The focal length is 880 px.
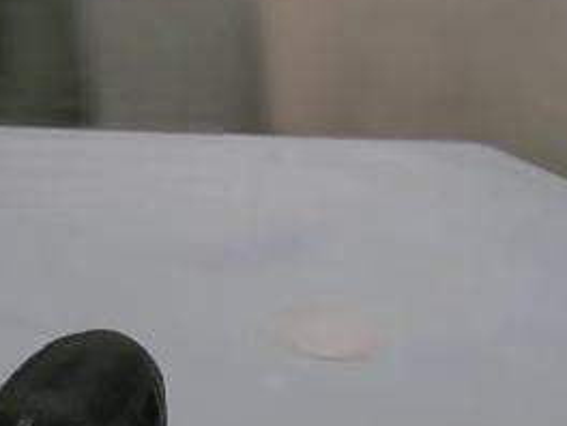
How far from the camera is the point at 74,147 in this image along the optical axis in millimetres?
909

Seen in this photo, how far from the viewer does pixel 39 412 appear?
0.252 ft

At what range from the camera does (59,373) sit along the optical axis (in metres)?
0.088

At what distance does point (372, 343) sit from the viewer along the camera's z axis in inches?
16.85

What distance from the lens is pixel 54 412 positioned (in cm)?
7.7

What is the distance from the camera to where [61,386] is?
0.278 ft

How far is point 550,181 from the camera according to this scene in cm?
82.6

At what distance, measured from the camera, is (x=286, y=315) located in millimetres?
448

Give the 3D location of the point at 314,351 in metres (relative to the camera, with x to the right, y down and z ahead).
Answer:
(0.015, 0.066, 0.414)

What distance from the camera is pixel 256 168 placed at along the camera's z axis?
88.4 centimetres
